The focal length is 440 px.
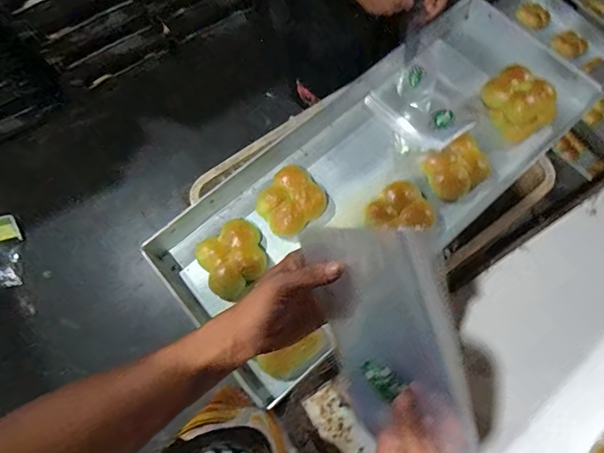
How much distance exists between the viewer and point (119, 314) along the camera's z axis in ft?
5.115

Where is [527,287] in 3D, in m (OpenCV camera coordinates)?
(0.650, 0.175, 1.218)

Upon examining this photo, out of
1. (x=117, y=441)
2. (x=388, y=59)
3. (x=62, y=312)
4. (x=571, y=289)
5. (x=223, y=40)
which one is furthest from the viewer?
(x=223, y=40)

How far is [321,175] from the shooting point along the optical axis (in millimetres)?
863

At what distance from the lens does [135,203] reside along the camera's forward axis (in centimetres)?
165.9

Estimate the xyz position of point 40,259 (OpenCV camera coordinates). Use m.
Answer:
(-0.843, 0.105, 1.565)

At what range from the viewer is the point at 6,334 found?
59.36 inches

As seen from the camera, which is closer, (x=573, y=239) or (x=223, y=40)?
(x=573, y=239)

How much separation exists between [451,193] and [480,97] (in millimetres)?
213

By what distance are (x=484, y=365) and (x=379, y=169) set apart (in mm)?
578

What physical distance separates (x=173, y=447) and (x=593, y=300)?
3.542ft

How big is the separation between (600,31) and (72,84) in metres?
1.929

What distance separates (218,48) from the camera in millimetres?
1726

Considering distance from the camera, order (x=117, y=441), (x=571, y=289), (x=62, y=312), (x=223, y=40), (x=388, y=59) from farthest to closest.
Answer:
1. (x=223, y=40)
2. (x=62, y=312)
3. (x=571, y=289)
4. (x=388, y=59)
5. (x=117, y=441)

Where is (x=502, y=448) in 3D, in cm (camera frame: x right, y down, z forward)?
(51.1, 56.1, 109.5)

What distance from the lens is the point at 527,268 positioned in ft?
4.014

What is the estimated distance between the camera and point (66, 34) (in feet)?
4.972

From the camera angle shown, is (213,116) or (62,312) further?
(213,116)

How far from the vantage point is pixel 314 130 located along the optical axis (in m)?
0.885

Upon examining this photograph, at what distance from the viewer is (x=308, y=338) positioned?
0.725 m

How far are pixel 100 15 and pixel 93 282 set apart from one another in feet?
2.887

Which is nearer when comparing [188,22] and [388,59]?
[388,59]

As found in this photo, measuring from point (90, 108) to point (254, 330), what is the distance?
5.308ft
